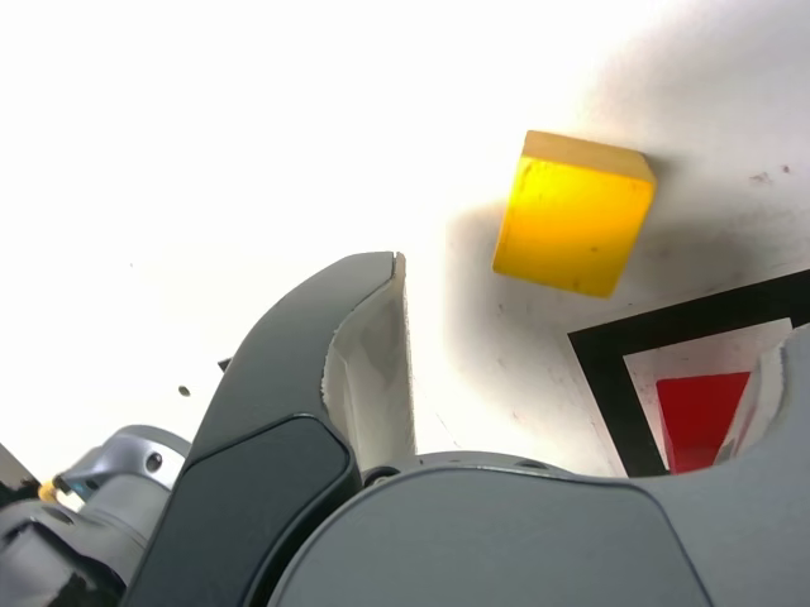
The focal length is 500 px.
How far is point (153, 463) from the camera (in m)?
0.33
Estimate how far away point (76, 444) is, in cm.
38.3
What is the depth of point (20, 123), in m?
0.24
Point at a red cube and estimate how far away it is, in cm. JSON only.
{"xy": [701, 417], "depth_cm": 19.1}
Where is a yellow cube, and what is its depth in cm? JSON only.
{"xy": [572, 210], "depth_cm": 15.0}
